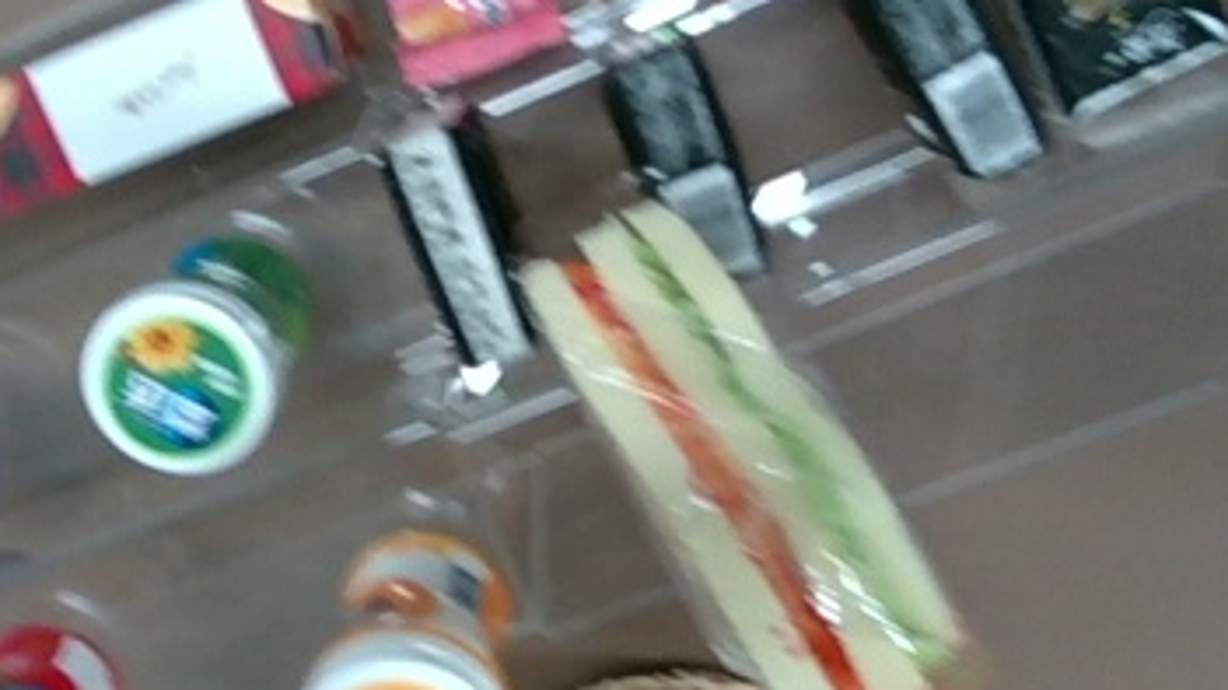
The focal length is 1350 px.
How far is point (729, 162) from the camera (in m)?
0.390
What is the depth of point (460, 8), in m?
0.459
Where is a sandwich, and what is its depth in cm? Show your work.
Position in the image: (753, 467)
Edge pixels: (652, 528), (837, 420)
Size in the image = sqrt((837 - 652)**2 + (528 - 420)**2) = 214 px
True size ~ 5.4 cm
Depth = focal length * true size / size in the image = 1350 * 5.4 / 214 = 34.1 cm
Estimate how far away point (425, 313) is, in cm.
54.1
